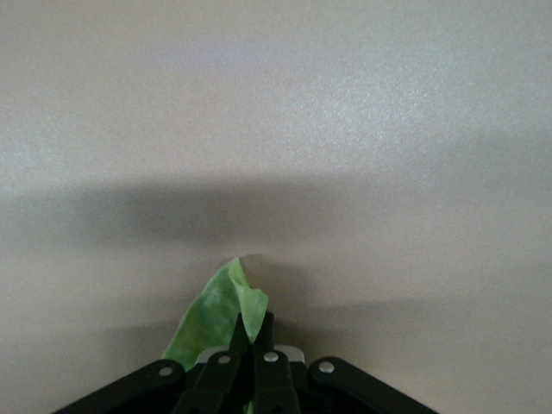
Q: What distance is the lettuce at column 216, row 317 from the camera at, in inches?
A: 5.8 in.
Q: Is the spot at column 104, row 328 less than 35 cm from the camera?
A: Yes.
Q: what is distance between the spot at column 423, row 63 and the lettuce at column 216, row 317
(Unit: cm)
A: 13.9 cm.
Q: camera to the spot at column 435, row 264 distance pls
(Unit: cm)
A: 14.9 cm.
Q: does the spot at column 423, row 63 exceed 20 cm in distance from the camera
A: No.
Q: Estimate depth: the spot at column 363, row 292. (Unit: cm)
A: 15.2 cm.
